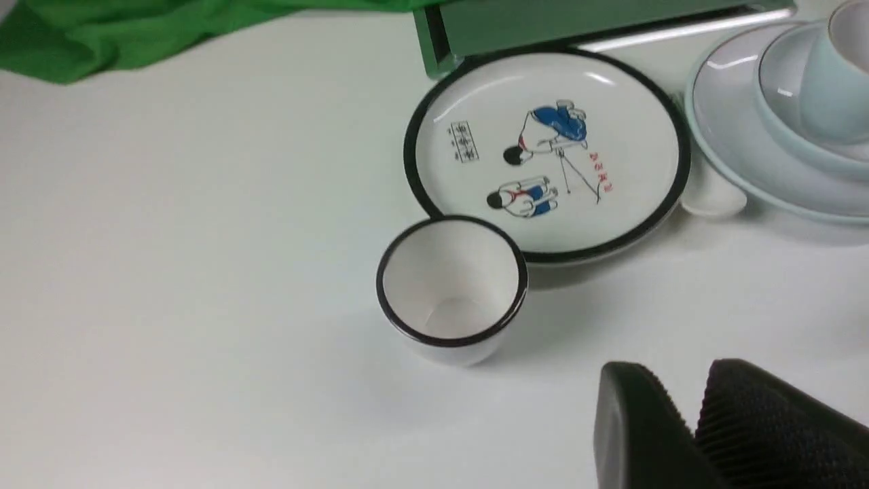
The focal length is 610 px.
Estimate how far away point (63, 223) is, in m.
0.456
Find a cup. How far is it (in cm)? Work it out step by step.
Location: (451, 270)
Edge pixels: (413, 349), (485, 222)
Apparent size = sqrt((485 - 413)^2 + (349 - 222)^2) = 146 px
Physical size: about 7.8 cm
Depth = focal length * physical size / apparent size = 610 * 7.8 / 146 = 32.6 cm
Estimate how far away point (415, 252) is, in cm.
33.6
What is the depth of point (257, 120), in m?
0.491
